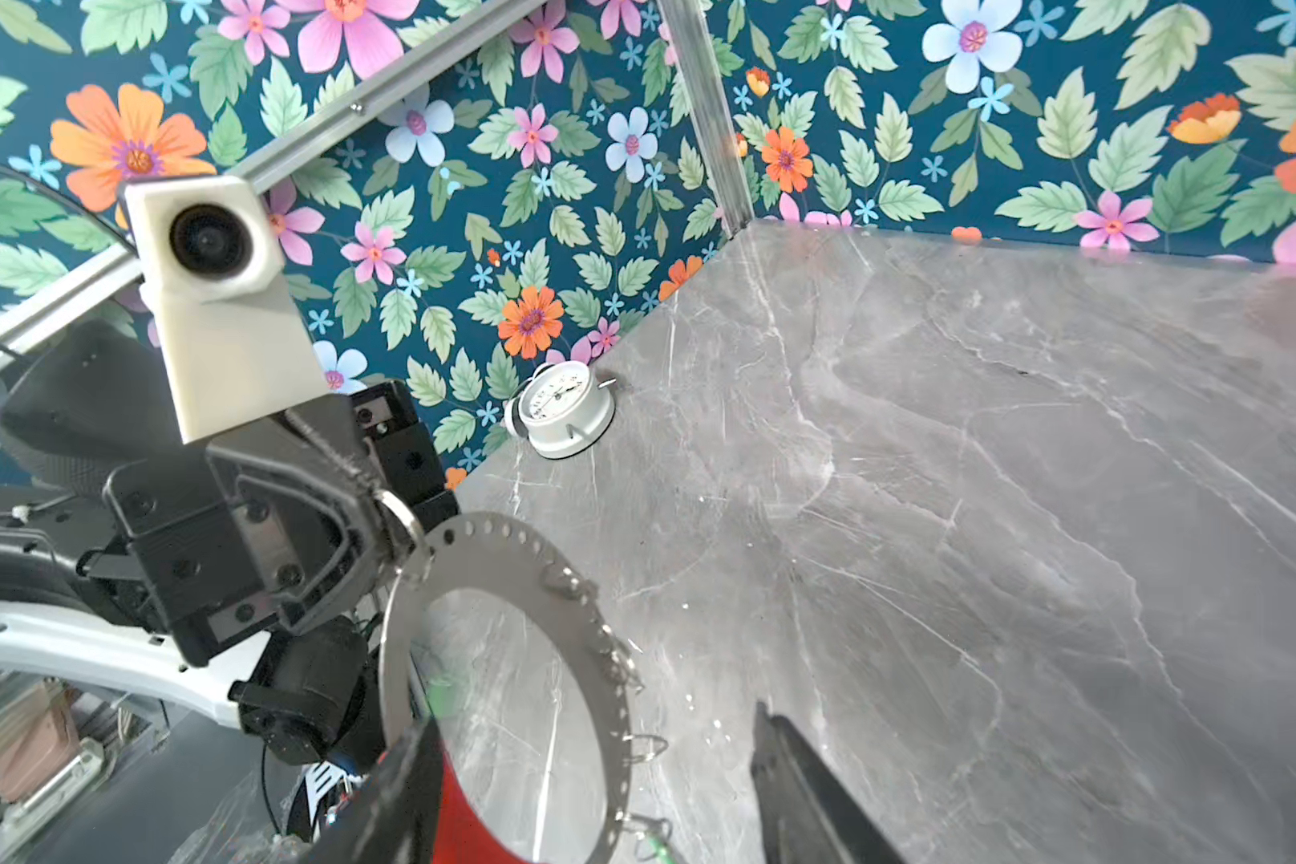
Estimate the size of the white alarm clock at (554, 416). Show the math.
Real span ≈ 10.6 cm
Opposite edges: (530, 442), (594, 376)
Span in pixels = √((594 − 530)² + (442 − 376)²) = 92 px
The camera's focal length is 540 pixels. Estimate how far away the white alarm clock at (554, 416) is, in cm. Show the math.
Depth = focal length × real span / span in pixels = 540 × 10.6 / 92 = 62.2 cm
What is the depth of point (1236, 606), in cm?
29.7
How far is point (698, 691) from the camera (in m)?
0.40
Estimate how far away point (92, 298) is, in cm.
51.0
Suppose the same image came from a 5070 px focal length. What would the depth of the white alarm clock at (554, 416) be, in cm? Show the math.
Depth = focal length × real span / span in pixels = 5070 × 10.6 / 92 = 584.2 cm
